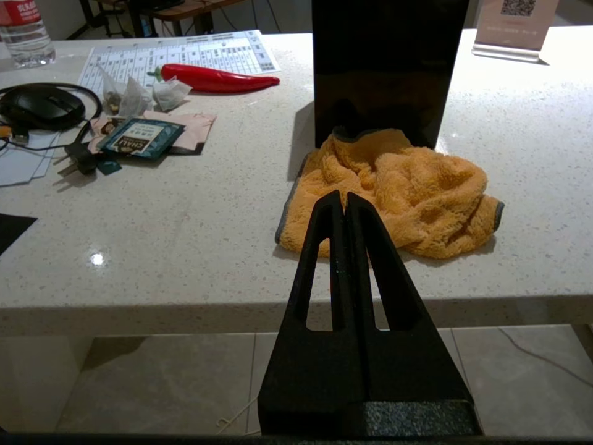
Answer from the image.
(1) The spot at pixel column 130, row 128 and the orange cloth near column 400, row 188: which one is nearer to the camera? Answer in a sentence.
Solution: It looks like the orange cloth near column 400, row 188 is nearer.
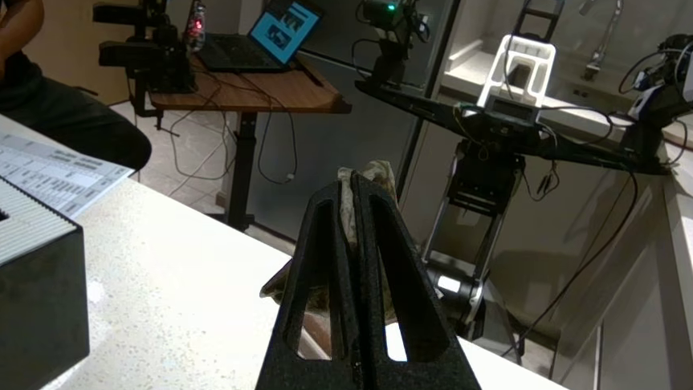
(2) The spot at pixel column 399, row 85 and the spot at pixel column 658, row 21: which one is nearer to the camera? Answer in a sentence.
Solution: It looks like the spot at pixel column 399, row 85 is nearer.
